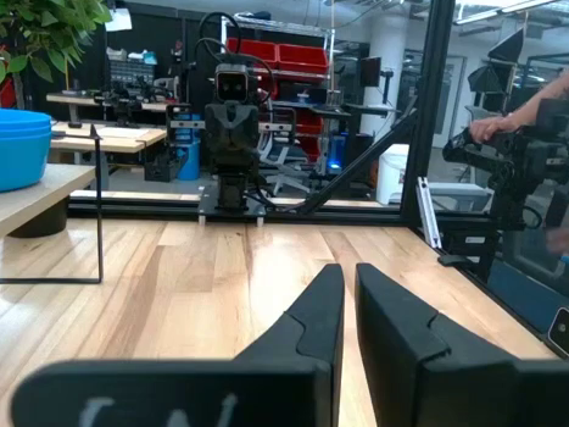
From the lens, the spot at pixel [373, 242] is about 72 centimeters away.
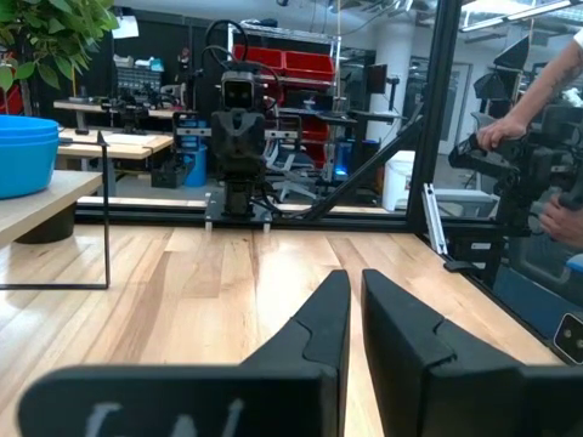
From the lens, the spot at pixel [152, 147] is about 205 centimeters away.
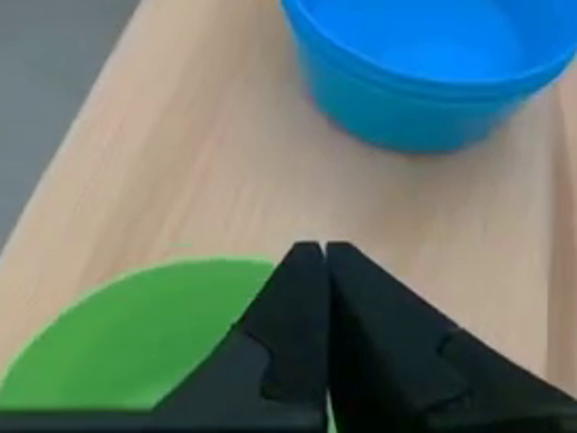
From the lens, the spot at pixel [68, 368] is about 18 centimeters away.
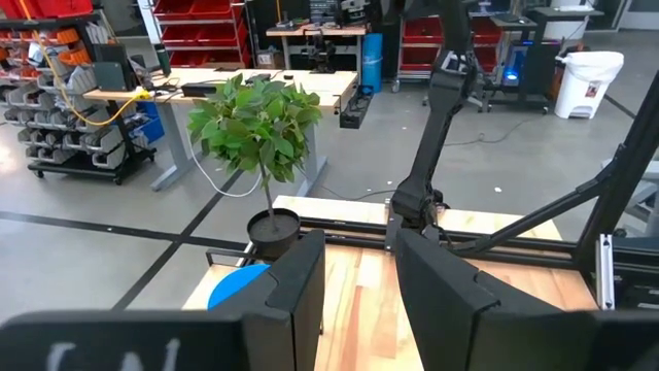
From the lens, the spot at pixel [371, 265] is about 78 centimeters away.
